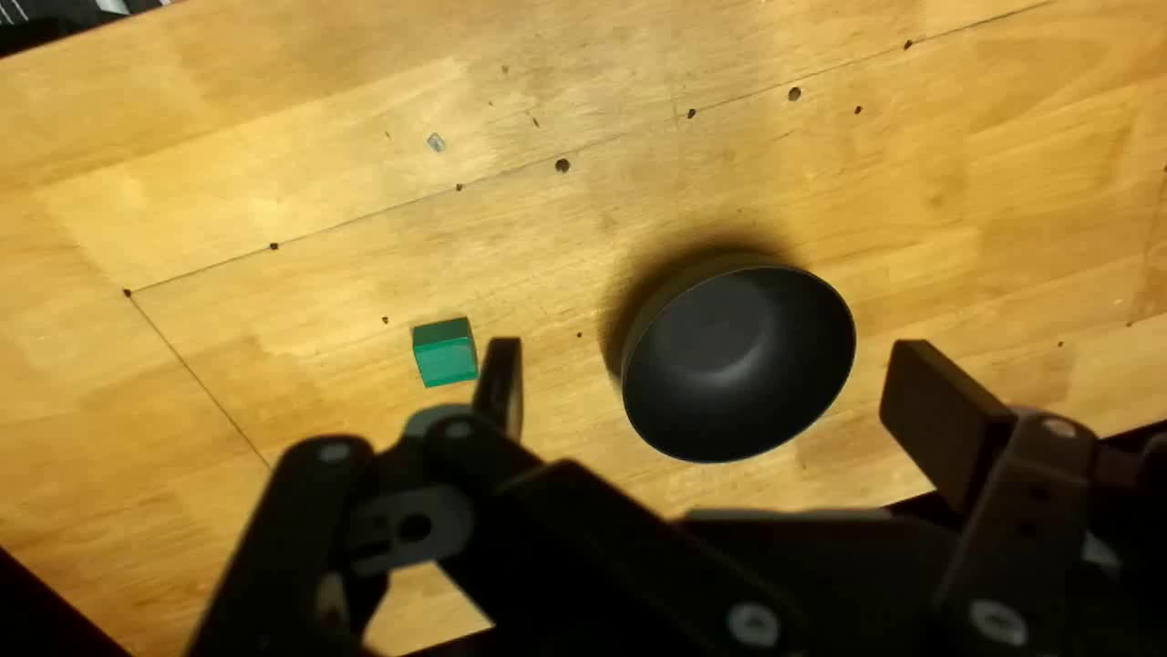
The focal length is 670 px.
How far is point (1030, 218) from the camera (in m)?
0.526
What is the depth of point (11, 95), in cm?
38.2
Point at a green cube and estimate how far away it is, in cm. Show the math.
Location: (443, 340)
Endpoints: (438, 322), (450, 383)
Apparent size = √((450 − 438)² + (383 − 322)²) = 62 px
Actual size ≈ 4.6 cm
Distance from the camera = focal length × actual size ÷ apparent size = 670 × 4.6 ÷ 62 = 49.7 cm
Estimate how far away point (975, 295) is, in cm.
55.7
